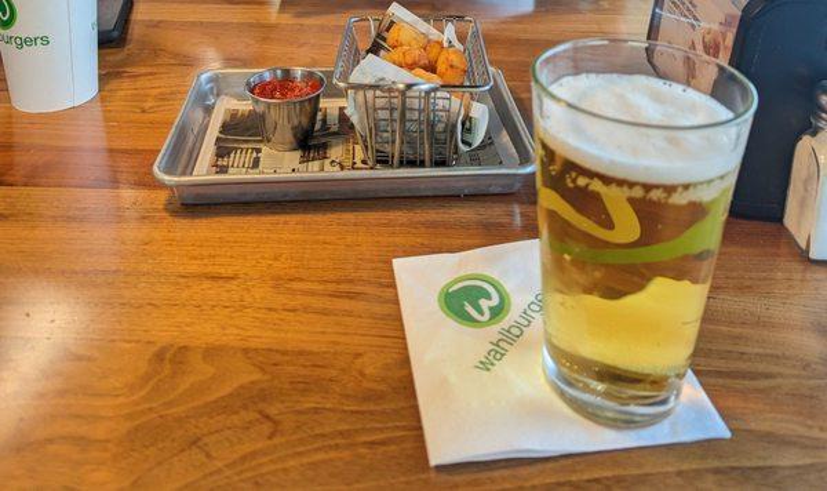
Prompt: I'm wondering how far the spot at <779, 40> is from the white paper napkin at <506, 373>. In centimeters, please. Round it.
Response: 22 centimeters

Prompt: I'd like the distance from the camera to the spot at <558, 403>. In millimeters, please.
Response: 503 millimeters

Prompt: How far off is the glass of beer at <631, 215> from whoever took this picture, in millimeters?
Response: 452 millimeters

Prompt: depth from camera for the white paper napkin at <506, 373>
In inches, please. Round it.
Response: 20 inches

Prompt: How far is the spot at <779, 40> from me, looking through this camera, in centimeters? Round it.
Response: 58 centimeters

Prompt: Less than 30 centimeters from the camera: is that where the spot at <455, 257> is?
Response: Nope

